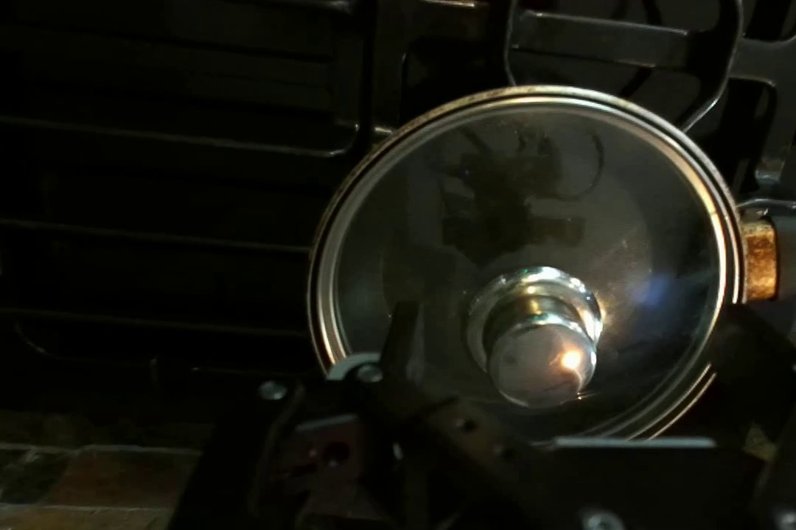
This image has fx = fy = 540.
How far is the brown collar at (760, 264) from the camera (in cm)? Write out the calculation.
Actual size ≈ 3.8 cm
Edges: (758, 219), (762, 299)
Apparent size = √((762 − 758)² + (299 − 219)²) = 80 px
Depth = focal length × actual size / apparent size = 540 × 3.8 / 80 = 25.6 cm
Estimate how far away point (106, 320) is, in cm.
28.8
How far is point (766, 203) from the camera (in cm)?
27.2
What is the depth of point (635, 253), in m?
0.258
